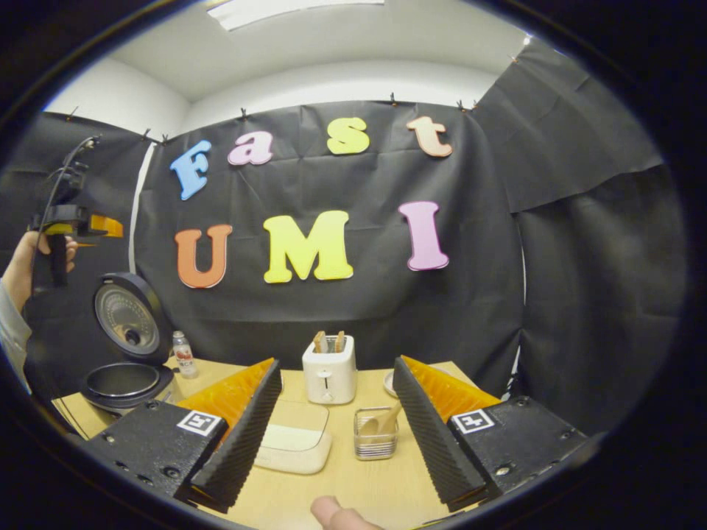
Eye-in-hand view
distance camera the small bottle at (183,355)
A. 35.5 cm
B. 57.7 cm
B
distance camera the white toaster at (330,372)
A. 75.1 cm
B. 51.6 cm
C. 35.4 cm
B
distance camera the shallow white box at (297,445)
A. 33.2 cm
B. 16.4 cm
A
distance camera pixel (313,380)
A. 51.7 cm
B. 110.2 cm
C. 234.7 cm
A
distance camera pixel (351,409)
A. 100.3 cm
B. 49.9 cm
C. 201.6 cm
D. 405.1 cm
B
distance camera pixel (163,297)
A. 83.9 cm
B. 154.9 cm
A
